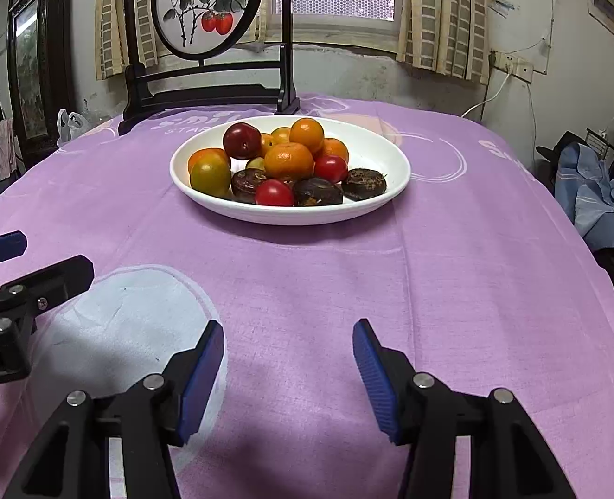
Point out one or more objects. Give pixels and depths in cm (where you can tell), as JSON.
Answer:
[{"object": "purple cloth", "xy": [457, 276], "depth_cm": 19.8}, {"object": "white oval plate", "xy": [382, 155], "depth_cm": 31.9}, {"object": "dark red plum", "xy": [242, 140], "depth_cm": 25.3}, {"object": "green-orange fruit", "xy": [211, 177], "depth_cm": 22.4}, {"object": "cabinet", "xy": [35, 67]}]

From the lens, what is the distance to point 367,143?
34.0 cm

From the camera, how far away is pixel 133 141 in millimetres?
395

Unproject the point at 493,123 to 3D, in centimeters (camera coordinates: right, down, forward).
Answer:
(76.2, -50.9, 89.5)

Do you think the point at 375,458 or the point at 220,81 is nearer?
the point at 375,458

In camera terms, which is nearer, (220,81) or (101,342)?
(101,342)

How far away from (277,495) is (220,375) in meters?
0.073

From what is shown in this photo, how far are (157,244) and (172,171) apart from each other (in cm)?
7.5

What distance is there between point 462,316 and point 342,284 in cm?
8.7

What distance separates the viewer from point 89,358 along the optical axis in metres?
0.134

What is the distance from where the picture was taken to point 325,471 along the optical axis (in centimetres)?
10.4

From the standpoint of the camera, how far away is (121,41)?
0.732 m

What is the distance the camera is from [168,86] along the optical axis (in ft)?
3.354

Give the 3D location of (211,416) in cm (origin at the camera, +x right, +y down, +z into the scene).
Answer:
(-4.8, 8.6, 12.3)

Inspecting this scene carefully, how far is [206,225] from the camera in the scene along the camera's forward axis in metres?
0.236

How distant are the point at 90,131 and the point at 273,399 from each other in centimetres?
66.6

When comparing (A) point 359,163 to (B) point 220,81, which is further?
(B) point 220,81

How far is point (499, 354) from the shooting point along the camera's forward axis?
0.475ft
